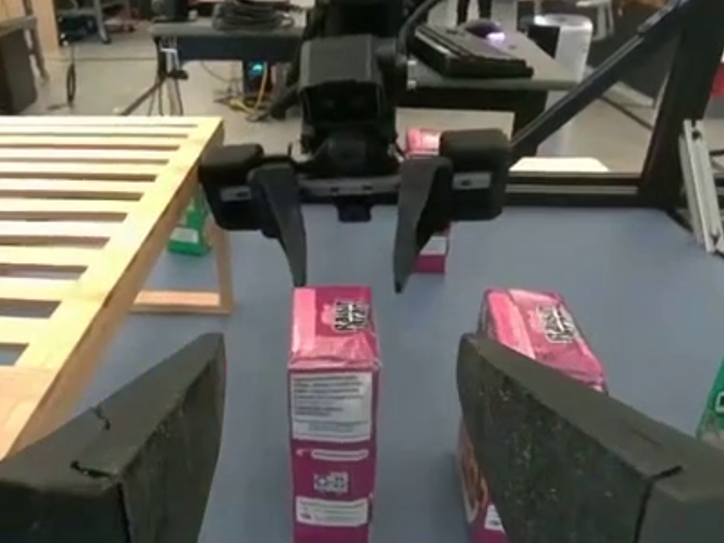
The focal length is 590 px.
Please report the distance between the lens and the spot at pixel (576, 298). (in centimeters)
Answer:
55.5 centimeters.
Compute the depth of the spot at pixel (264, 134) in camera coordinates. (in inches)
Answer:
140.7 inches.
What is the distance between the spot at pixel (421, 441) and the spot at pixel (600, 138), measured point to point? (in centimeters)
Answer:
346.3 centimeters.
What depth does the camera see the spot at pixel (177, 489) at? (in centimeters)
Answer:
7.5 centimeters.
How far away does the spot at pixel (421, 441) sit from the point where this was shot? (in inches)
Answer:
15.5 inches.
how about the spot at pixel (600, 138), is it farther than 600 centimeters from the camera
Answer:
No.
